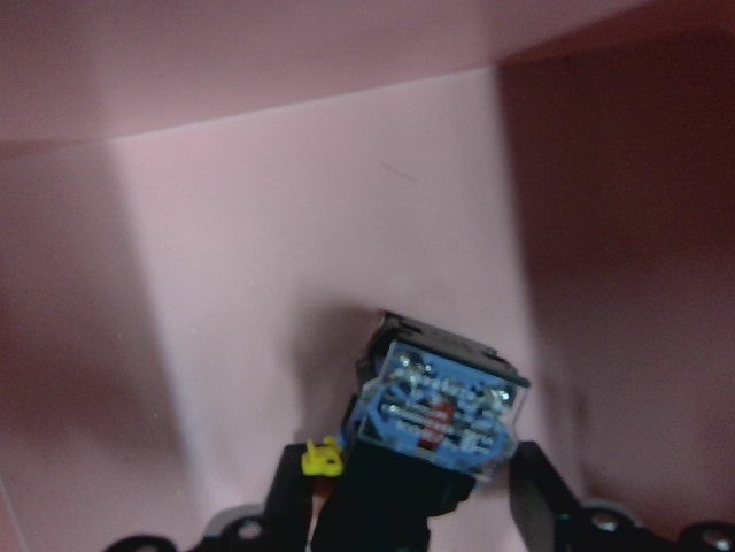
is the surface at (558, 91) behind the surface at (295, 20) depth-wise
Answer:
Yes
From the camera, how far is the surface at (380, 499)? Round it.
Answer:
12 cm
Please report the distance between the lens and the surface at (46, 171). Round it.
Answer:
13 cm
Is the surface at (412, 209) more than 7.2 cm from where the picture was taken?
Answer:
Yes
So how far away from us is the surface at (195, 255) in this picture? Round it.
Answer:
14 cm
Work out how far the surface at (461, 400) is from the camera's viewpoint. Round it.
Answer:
12 cm
